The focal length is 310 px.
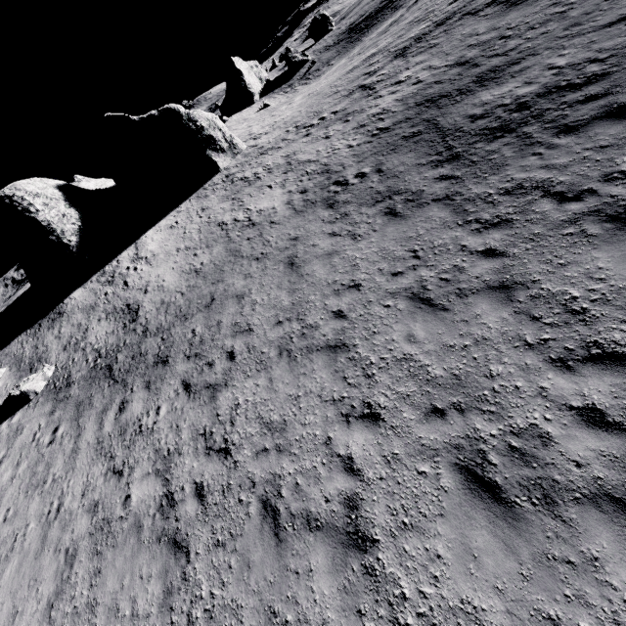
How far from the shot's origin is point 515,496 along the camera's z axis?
461cm

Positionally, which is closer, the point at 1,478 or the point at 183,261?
the point at 1,478

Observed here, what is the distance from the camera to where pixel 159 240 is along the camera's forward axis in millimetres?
22109

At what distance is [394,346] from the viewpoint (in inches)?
291

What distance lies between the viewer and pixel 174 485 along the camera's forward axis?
8.30m

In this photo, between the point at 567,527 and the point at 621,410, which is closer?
the point at 567,527

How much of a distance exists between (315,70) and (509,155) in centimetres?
5827

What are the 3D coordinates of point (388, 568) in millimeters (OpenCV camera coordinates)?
(1185, 4000, 4895)

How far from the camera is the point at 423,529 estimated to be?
16.3 feet

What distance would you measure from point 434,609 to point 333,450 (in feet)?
9.43

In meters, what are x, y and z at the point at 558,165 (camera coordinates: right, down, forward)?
(6.22, -3.74, 7.95)

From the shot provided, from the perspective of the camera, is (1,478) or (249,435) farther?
(1,478)

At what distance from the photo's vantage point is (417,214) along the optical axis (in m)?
9.91

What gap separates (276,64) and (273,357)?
9399 cm

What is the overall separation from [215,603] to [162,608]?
4.55ft

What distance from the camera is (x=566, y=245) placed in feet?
21.4

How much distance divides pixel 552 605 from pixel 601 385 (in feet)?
10.1

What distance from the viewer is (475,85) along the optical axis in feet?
42.0

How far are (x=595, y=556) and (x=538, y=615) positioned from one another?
3.32ft

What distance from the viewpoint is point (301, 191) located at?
15977 mm

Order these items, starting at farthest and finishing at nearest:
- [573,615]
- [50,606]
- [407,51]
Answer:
[407,51], [50,606], [573,615]

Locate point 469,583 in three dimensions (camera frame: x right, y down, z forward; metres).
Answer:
(2.17, 3.73, 4.32)

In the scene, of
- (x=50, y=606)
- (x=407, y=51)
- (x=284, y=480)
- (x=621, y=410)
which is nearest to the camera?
(x=621, y=410)
